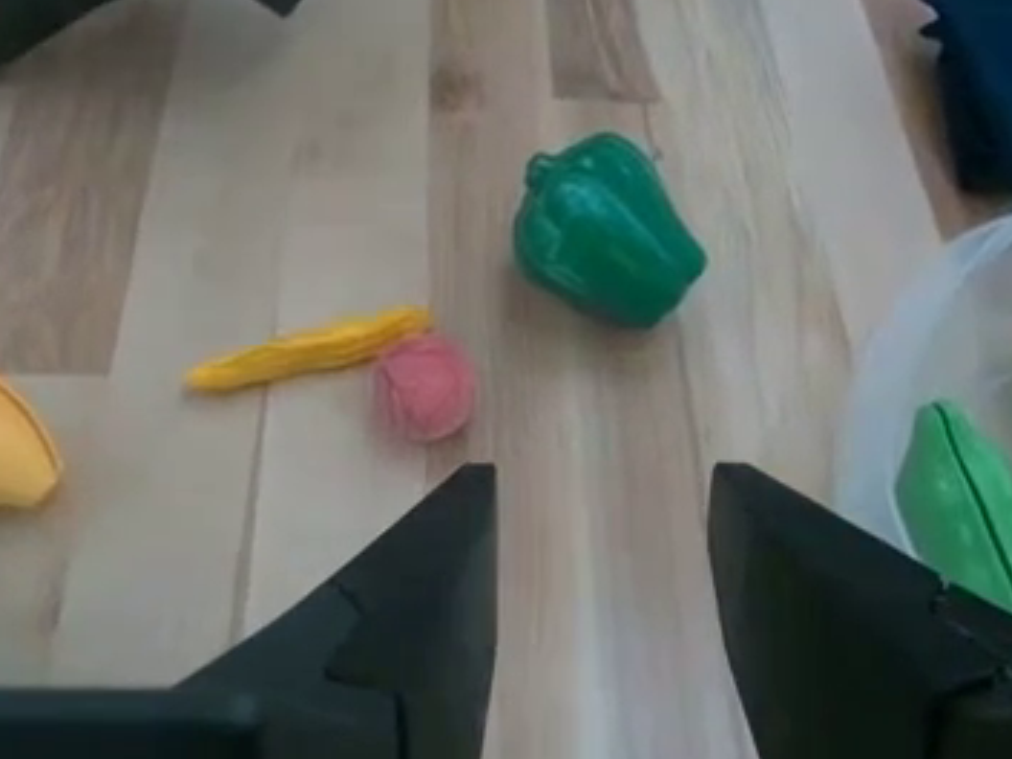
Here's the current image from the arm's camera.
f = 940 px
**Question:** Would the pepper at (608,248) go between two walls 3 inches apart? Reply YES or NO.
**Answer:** YES

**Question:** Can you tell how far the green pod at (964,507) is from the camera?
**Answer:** 9 inches

